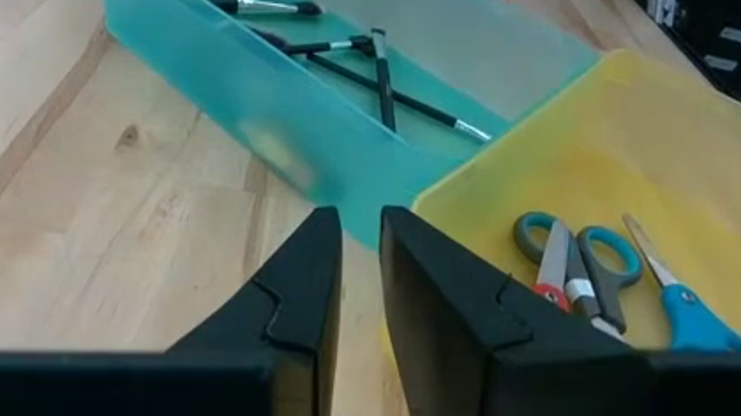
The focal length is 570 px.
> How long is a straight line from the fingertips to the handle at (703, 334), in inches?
About 9.2 in
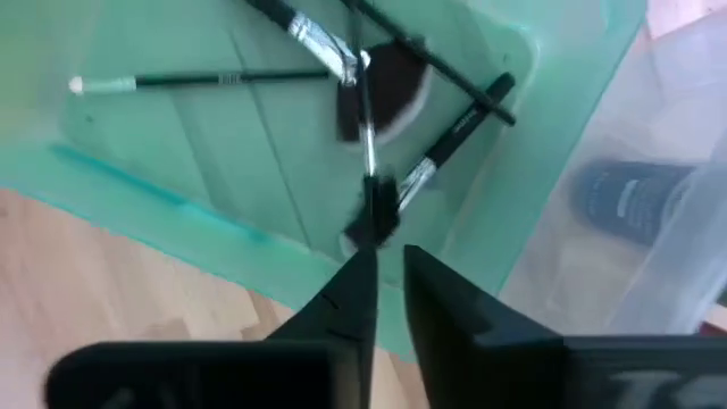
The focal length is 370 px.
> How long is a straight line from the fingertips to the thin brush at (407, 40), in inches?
About 5.7 in
